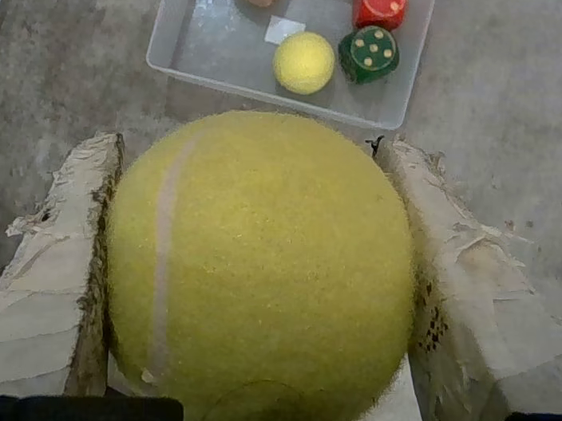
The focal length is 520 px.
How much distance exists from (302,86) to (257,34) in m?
0.10

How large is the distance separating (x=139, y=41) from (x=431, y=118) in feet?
1.13

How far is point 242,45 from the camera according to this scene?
1.919 ft

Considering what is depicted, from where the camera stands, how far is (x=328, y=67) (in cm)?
53.9

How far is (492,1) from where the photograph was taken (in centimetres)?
60.4

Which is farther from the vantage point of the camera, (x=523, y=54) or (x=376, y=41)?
(x=523, y=54)

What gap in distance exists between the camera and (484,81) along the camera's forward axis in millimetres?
604

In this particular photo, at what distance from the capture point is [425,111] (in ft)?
1.97

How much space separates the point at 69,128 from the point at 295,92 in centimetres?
26.7

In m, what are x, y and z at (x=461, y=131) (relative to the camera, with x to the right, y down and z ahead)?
(0.197, -0.088, 0.603)

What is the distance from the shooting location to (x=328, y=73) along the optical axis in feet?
1.77

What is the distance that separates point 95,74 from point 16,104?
0.335 feet

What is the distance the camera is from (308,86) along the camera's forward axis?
54.2 centimetres

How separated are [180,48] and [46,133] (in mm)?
187

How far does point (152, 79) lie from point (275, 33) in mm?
151

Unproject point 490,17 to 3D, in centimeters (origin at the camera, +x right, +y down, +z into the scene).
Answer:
(23.2, -21.7, 60.3)

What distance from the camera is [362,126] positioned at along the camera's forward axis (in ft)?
1.93

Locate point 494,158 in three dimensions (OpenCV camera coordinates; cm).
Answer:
(23.3, -5.9, 60.6)

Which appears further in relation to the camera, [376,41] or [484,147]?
[484,147]

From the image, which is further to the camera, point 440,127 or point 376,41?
point 440,127

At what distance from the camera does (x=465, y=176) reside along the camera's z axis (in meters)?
0.60
